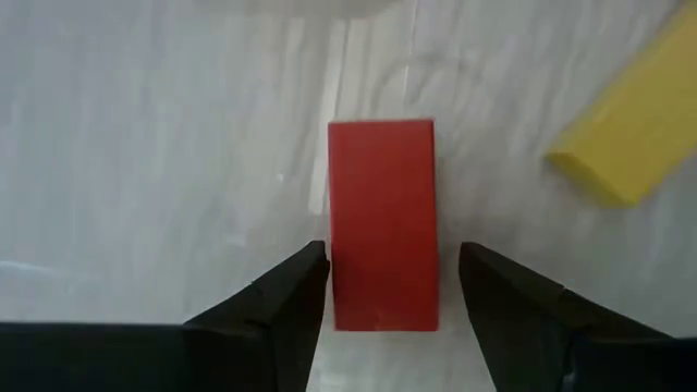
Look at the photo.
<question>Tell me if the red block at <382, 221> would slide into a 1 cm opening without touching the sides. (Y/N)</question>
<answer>N</answer>
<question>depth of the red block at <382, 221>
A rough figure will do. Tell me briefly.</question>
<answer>In camera coordinates, the red block at <382, 221> has a depth of 10 cm.</answer>
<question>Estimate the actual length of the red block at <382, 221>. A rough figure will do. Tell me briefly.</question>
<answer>A ruler laid along the red block at <382, 221> would read about 6 cm.</answer>
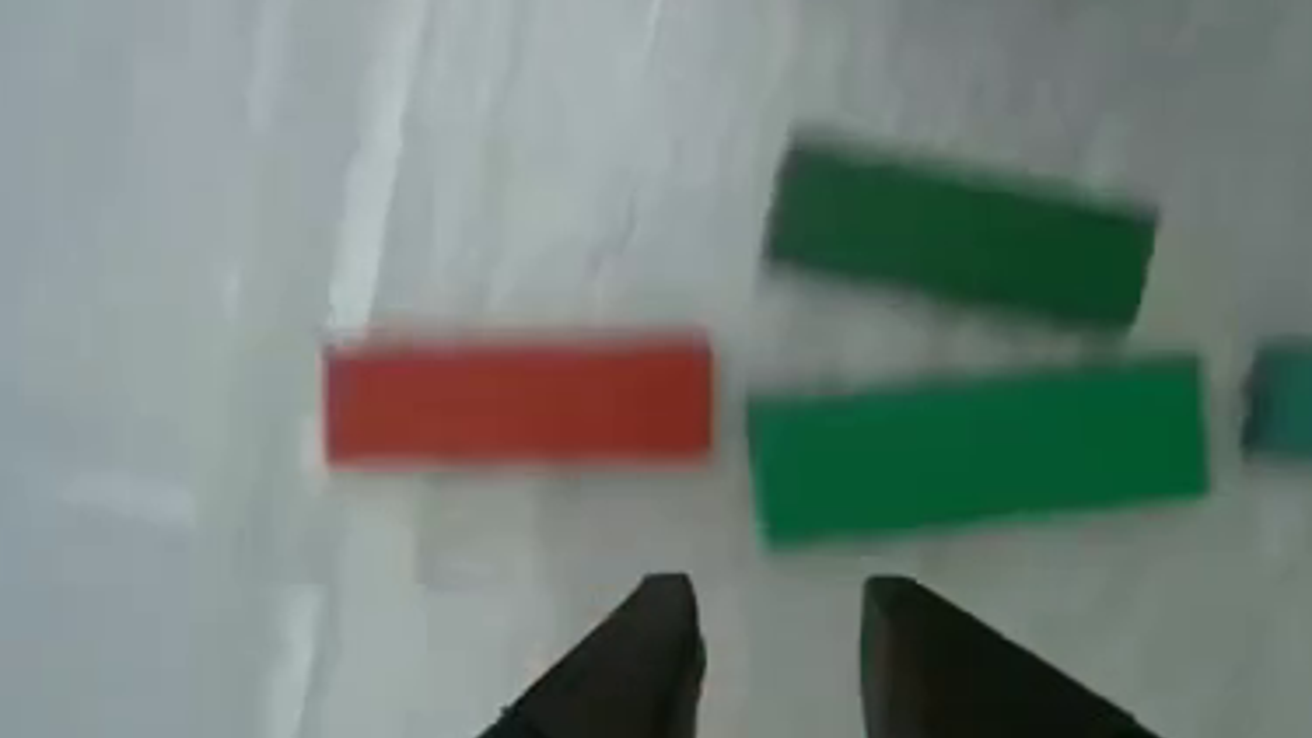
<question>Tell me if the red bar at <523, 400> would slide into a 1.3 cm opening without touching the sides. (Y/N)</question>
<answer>N</answer>
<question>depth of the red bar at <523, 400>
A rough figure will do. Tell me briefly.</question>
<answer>In camera coordinates, the red bar at <523, 400> has a depth of 23 cm.</answer>
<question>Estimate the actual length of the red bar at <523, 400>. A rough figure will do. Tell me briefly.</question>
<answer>A ruler laid along the red bar at <523, 400> would read about 8 cm.</answer>
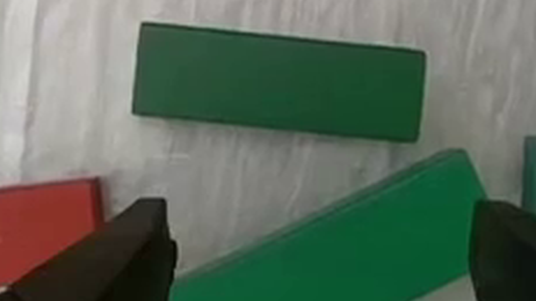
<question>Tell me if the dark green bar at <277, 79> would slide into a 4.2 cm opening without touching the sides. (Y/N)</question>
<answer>Y</answer>
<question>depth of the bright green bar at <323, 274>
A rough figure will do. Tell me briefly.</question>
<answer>In camera coordinates, the bright green bar at <323, 274> has a depth of 19 cm.</answer>
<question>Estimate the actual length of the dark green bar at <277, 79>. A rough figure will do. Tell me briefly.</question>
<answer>A ruler laid along the dark green bar at <277, 79> would read about 7 cm.</answer>
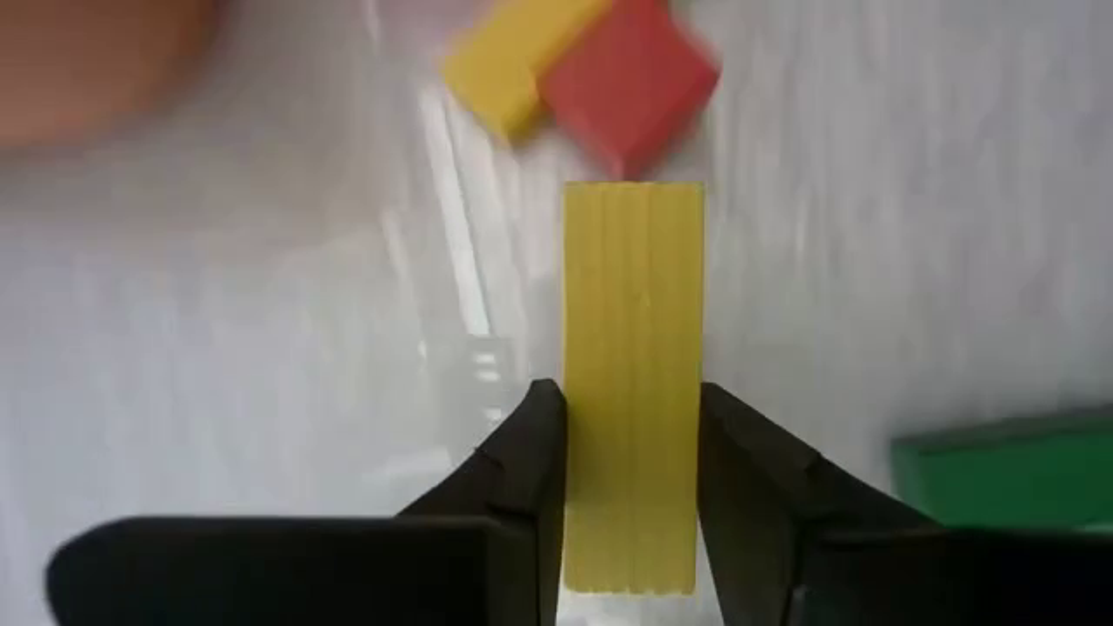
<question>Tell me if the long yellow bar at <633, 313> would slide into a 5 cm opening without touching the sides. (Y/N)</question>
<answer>Y</answer>
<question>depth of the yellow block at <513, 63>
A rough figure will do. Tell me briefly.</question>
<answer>In camera coordinates, the yellow block at <513, 63> has a depth of 13 cm.</answer>
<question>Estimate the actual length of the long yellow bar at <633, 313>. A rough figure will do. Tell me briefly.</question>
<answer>A ruler laid along the long yellow bar at <633, 313> would read about 7 cm.</answer>
